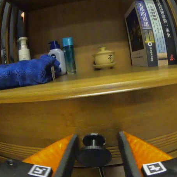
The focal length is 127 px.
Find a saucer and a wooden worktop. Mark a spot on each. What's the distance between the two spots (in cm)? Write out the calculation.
Saucer: at (104, 66), depth ≈ 42.3 cm
Wooden worktop: at (117, 85), depth ≈ 15.0 cm
Gap across the image ≈ 7.3 cm
Depth gap = 42.3 − 15.0 = 27.3 cm
Distance = √(gap across the image² + depth gap²) = √(7.3² + 27.3²) = 28.3 cm
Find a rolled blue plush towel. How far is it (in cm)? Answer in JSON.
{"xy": [20, 73], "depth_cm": 22.1}
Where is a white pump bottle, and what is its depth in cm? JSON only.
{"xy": [23, 49], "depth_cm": 39.9}
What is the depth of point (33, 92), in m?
0.151
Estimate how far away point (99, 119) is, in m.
0.148
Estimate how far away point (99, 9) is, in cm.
45.6
